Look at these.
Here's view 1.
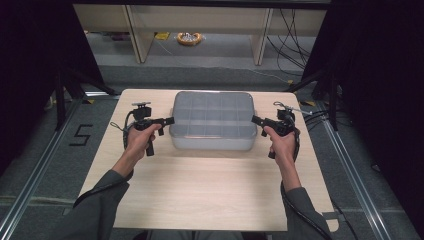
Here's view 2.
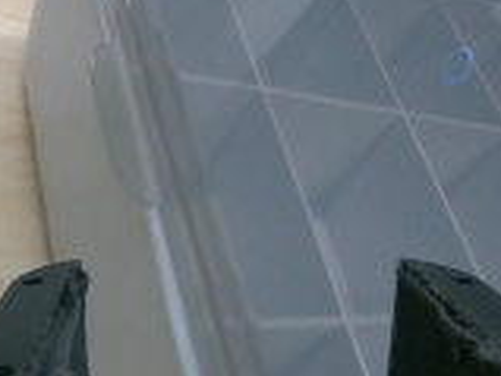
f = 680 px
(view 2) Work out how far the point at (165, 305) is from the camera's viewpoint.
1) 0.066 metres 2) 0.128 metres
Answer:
2
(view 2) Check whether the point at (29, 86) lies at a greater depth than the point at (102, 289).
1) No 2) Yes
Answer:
2
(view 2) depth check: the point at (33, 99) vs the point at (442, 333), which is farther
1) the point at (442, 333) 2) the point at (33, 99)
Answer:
2
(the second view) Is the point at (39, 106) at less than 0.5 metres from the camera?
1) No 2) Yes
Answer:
2
